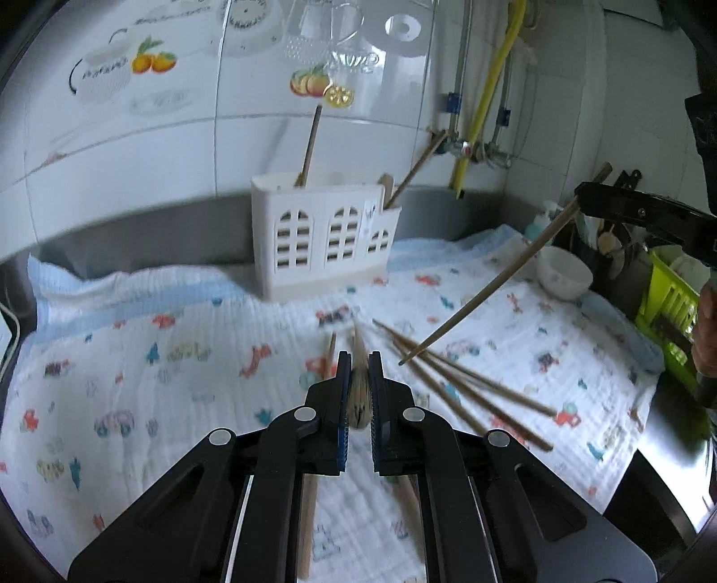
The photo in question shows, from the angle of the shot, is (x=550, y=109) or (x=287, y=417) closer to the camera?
(x=287, y=417)

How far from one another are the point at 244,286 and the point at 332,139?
0.810ft

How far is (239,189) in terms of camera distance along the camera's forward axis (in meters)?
0.34

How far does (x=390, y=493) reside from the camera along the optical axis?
0.16m

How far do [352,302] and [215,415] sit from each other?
0.21 metres

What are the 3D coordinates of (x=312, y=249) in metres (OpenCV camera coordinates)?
(-0.056, -0.047, 0.312)

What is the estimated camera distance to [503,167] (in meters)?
0.47

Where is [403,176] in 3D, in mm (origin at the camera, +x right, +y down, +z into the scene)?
(77, -205, 464)

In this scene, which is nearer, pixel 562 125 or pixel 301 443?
pixel 301 443

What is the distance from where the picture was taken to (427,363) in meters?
0.28

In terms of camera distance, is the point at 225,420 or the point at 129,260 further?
the point at 129,260

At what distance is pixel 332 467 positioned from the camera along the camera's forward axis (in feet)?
0.22

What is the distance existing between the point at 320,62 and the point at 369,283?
0.33m

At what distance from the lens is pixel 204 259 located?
1.132 feet

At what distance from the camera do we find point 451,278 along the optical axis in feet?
1.43

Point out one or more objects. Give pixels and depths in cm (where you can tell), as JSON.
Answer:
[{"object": "white bowl", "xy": [565, 273]}, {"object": "printed cloth", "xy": [157, 358], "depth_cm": 22.4}, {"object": "white utensil holder", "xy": [323, 237], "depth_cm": 31.0}, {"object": "loose chopsticks", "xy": [471, 394], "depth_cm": 24.5}]

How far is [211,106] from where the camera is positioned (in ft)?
0.84

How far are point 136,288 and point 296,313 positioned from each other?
227 millimetres
